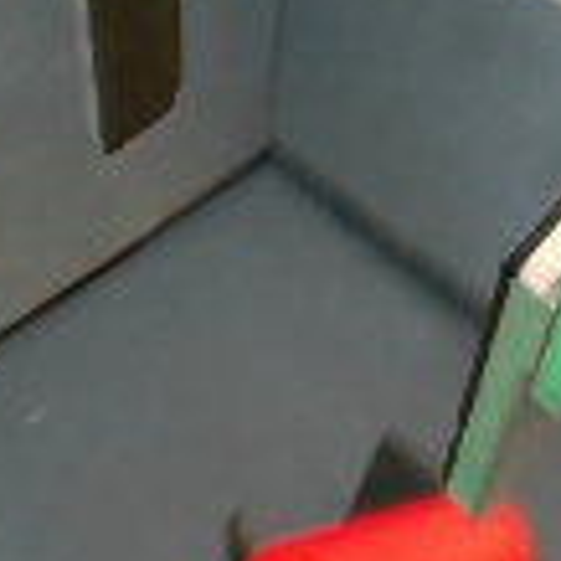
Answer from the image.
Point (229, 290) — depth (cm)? 50 cm from the camera.
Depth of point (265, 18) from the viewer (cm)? That's 59 cm.
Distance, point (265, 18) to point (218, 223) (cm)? Roughly 12 cm in a straight line.
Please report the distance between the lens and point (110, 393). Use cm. I'd estimate 44 cm.
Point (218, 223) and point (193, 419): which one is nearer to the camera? I'd say point (193, 419).
